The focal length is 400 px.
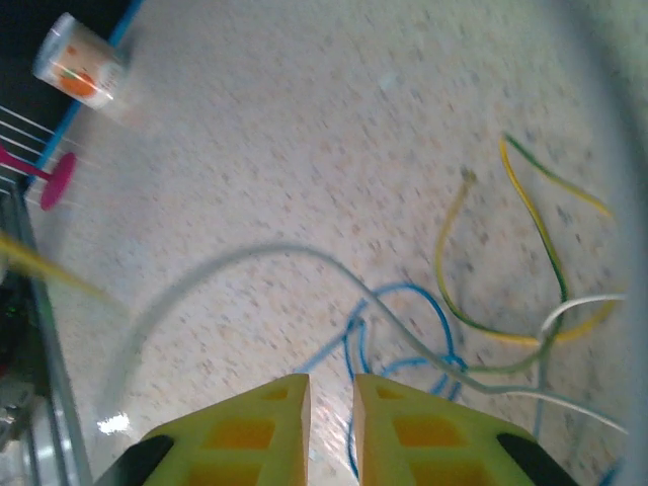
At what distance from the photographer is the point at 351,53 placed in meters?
0.222

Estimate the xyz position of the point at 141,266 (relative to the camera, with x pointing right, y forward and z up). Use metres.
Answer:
(-0.132, 0.282, -0.014)

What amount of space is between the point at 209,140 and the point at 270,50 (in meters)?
0.076

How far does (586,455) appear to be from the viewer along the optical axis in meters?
0.108

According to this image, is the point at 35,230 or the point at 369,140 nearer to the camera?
the point at 369,140

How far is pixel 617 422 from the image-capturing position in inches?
4.19

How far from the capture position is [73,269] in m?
0.351

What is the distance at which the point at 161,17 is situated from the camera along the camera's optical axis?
431 millimetres

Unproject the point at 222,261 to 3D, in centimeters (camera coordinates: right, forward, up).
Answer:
(-6.0, 22.9, -0.8)

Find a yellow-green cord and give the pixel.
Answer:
[440,272]

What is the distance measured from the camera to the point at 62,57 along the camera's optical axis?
0.391m

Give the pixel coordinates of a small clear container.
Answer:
[81,66]

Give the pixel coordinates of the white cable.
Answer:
(305, 251)

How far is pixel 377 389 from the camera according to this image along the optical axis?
3.21 inches

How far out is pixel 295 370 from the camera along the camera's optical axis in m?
0.175

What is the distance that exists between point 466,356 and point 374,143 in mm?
106

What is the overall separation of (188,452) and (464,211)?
126 mm

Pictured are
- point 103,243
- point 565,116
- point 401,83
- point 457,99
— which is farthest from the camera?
point 103,243

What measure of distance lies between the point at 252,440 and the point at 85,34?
0.479 meters

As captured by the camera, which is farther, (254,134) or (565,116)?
(254,134)
